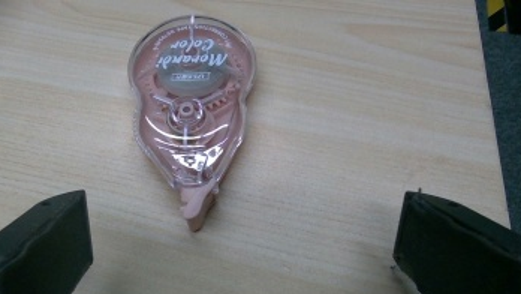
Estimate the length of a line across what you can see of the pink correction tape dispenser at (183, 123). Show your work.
Actual span ≈ 4.0 cm
Edge pixels: (135, 123), (244, 123)
Span in the image = 244 - 135 = 109 px
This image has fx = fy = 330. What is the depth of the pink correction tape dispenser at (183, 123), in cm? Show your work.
Depth = focal length · actual span / span in the image = 330 · 4.0 / 109 = 12.1 cm
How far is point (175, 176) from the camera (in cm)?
10.7
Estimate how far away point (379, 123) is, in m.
0.127
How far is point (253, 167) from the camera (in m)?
0.121
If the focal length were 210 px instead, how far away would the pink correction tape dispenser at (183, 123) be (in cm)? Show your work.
Depth = focal length · actual span / span in the image = 210 · 4.0 / 109 = 7.7 cm
